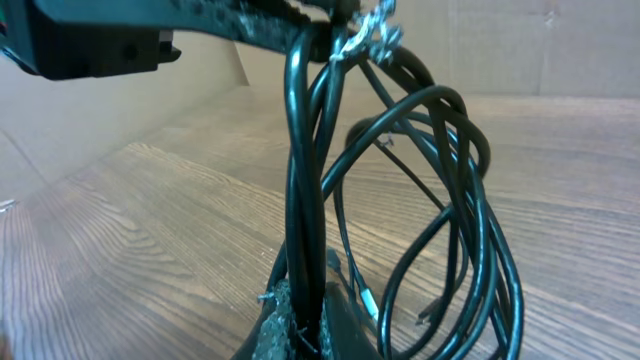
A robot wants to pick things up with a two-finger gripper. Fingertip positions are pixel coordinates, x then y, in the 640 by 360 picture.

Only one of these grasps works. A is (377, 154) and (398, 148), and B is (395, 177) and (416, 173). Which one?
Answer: B

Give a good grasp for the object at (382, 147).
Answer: [[392, 176], [415, 168]]

